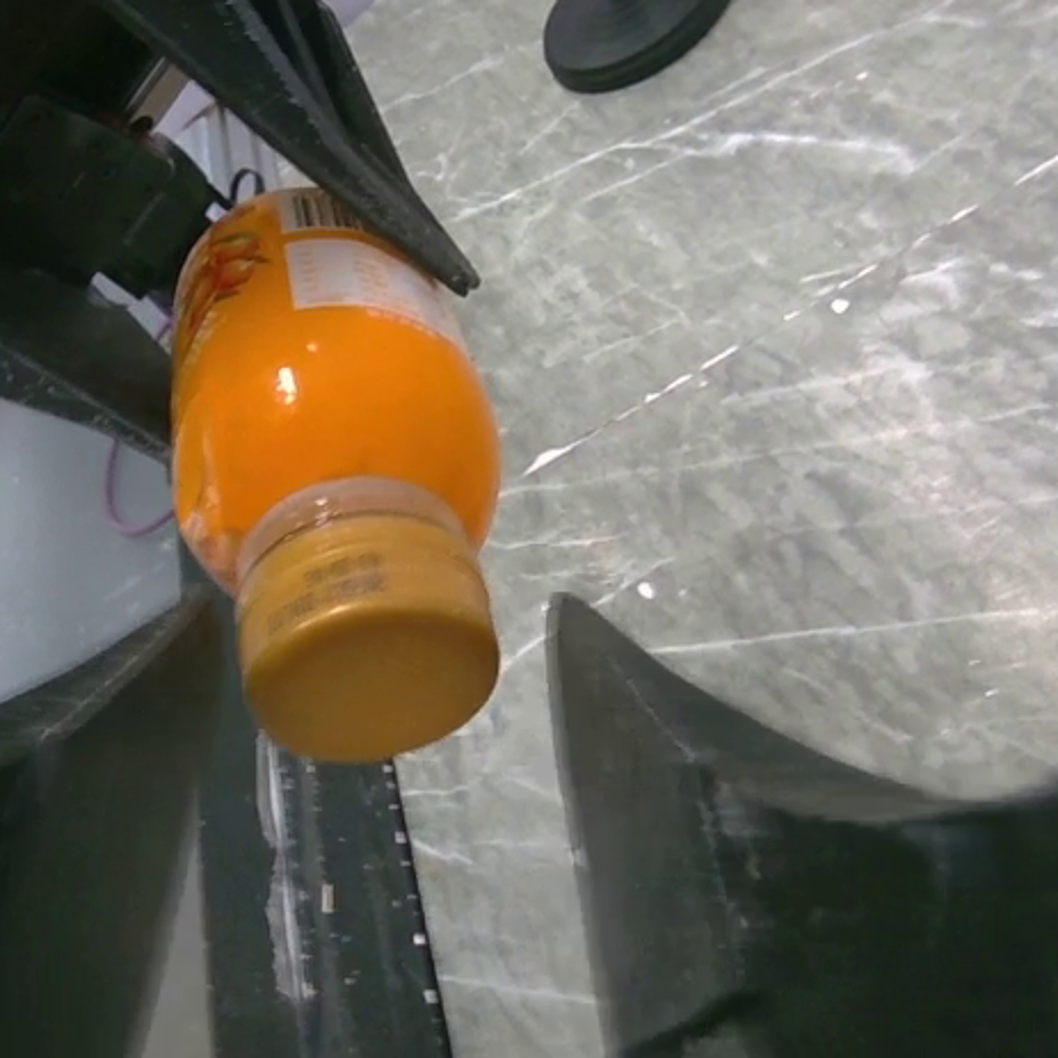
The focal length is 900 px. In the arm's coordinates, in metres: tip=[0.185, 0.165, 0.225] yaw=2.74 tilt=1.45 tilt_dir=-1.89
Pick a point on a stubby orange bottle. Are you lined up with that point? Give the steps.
Stubby orange bottle: at (334, 419)
Spot straight below the gripper: (382, 616)
Offset right in the picture ≈ 0.007 m (measured parallel to the ground, though from here the point appears left of the landing spot)
Offset up in the picture ≈ 0.024 m
Picture right, in the arm's axes = (cos(yaw), sin(yaw)) = (cos(2.74), sin(2.74)) = (-0.920, 0.391)
Picture up, in the arm's axes = (-sin(yaw), cos(yaw)) = (-0.391, -0.920)
Move = offset right * picture right + offset up * picture up = 0.007 * (-0.920, 0.391) + 0.024 * (-0.391, -0.920) = (-0.016, -0.019) m
New position = tip + move = (0.185, 0.165) + (-0.016, -0.019) = (0.169, 0.146) m
Length of the move = sqrt((-0.016)^2 + (-0.019)^2) = 0.025 m
Lined up (within 0.02 m)? 0.025 >= 0.02, so no
